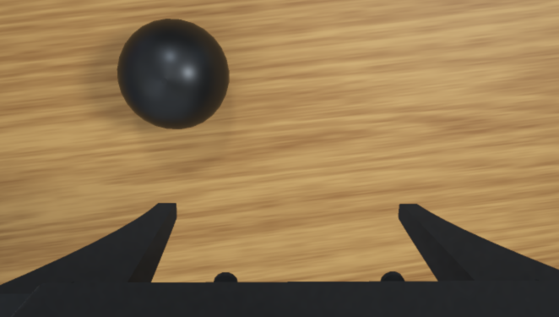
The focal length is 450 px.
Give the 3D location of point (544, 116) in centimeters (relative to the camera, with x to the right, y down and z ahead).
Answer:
(19.7, -3.1, 33.1)

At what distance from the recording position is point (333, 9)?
30.2 centimetres

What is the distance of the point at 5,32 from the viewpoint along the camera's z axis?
295mm

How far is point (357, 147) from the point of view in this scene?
0.33 m

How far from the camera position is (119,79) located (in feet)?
0.85

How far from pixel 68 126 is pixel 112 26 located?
77 millimetres

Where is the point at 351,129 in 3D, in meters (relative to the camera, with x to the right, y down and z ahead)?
(0.053, -0.021, 0.326)

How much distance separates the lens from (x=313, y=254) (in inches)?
13.84

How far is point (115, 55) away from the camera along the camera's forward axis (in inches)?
11.91

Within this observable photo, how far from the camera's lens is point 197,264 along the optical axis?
0.35 meters

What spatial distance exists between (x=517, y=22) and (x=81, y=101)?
0.31 meters

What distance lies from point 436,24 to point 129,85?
20.7 cm

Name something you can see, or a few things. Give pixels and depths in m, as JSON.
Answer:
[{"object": "ball", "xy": [173, 73], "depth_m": 0.243}]

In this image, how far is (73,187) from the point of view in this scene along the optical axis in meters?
0.33
